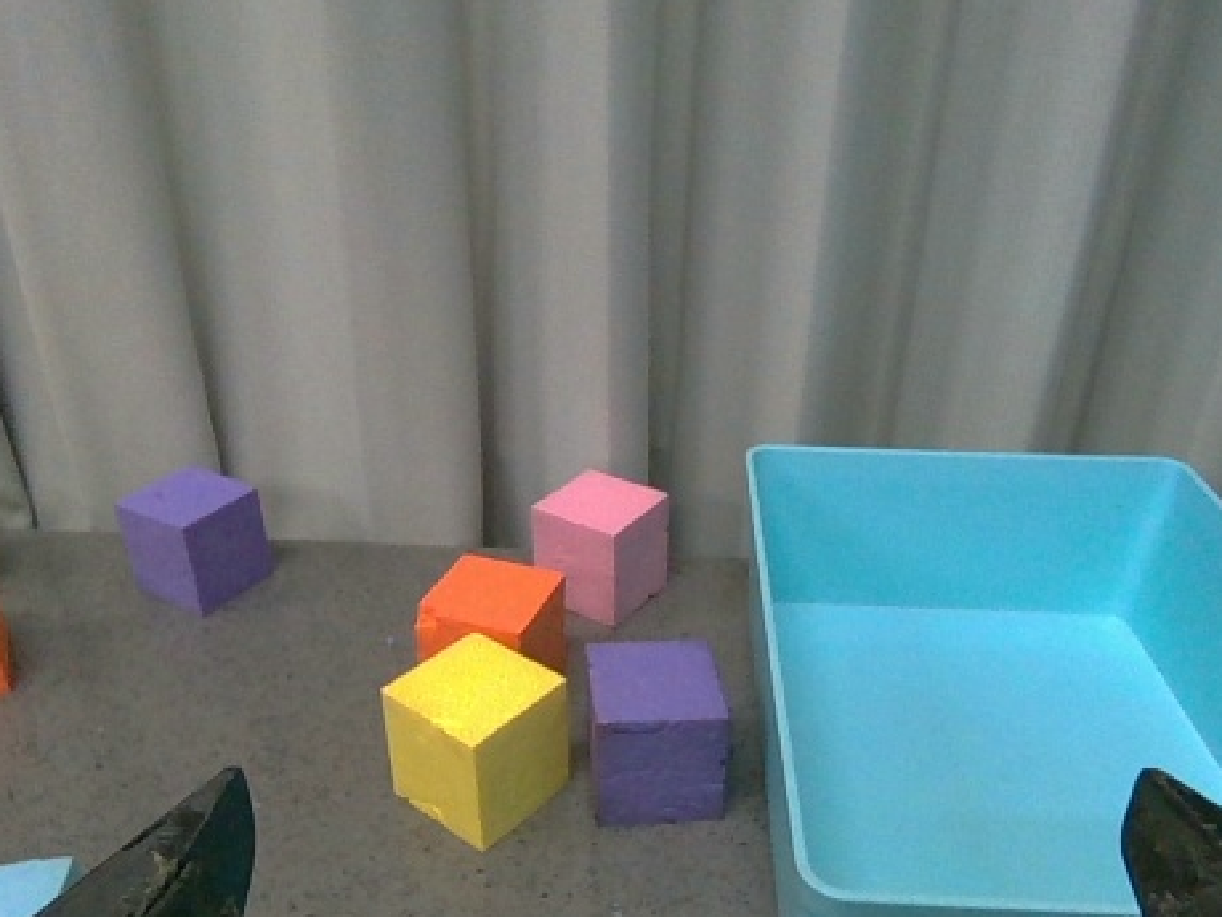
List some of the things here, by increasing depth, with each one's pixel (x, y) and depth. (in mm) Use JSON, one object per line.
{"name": "yellow cube", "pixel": [476, 732], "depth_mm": 443}
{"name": "purple cube", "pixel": [660, 718], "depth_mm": 454}
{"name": "orange cube", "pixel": [522, 607], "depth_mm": 529}
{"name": "pink cube", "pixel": [609, 535], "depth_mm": 603}
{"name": "purple cube", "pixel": [195, 538], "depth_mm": 614}

